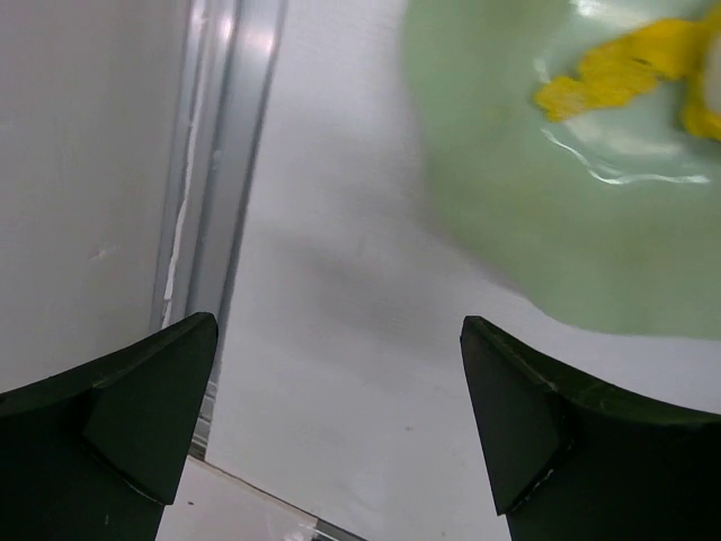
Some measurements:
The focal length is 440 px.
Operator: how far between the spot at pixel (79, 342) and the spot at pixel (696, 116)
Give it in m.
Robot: 0.408 metres
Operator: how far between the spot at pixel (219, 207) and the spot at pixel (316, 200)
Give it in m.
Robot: 0.083 metres
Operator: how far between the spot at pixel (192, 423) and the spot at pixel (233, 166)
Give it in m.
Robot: 0.209 metres
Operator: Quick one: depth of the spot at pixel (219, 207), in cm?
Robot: 31.9 centimetres
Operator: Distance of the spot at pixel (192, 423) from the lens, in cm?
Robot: 13.2 centimetres
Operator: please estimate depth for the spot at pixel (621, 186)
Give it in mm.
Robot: 225 millimetres
